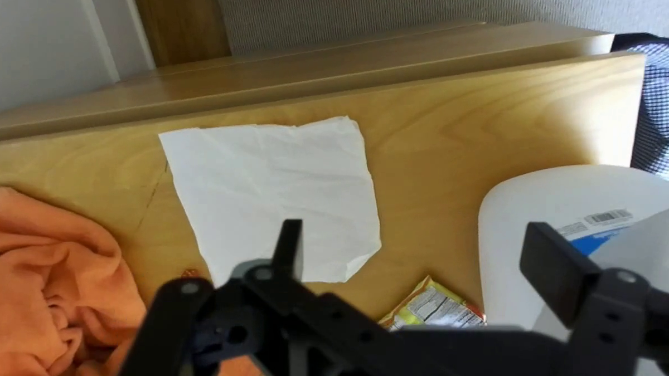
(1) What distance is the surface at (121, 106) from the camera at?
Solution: 47.1 centimeters
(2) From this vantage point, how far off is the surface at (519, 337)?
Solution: 9.3 centimeters
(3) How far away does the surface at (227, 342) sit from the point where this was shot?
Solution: 11.3 centimeters
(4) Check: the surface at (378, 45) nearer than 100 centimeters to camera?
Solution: Yes
